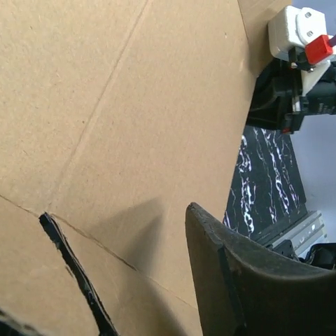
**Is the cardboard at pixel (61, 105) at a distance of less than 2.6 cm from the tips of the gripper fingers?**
No.

